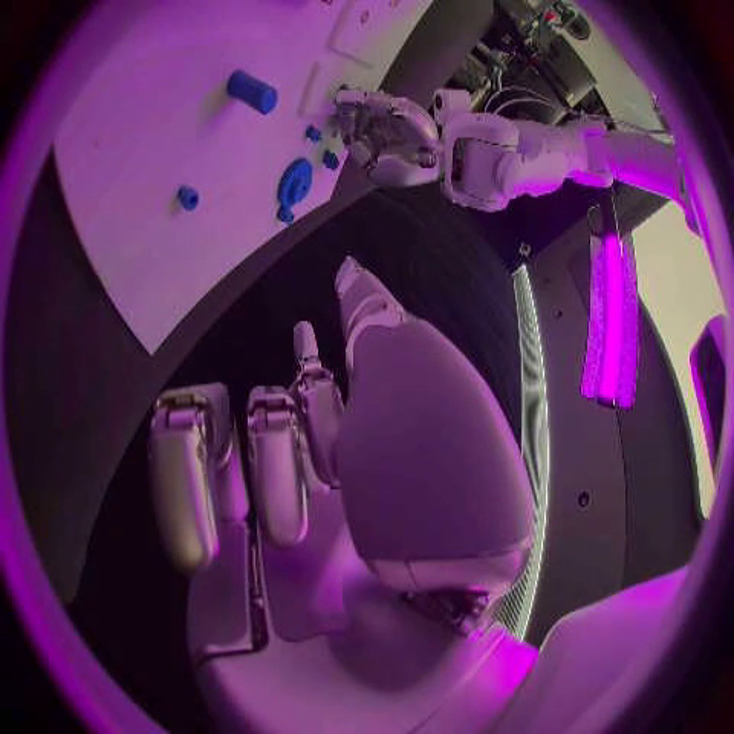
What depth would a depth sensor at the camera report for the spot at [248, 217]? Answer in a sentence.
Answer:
The camera sees the spot at [248, 217] at a depth of 20.5 cm.
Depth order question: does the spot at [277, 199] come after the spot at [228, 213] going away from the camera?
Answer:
Yep.
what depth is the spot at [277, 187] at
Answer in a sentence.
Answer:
The spot at [277, 187] appears at a camera distance of 21.4 cm.
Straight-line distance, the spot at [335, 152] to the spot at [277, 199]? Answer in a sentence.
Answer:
In the real scene, the spot at [335, 152] and the spot at [277, 199] are separated by 12.8 cm, point to point.
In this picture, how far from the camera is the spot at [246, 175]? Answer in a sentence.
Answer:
In this image, the depth of the spot at [246, 175] is roughly 15.6 cm.
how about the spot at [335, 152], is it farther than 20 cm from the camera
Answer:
Yep.
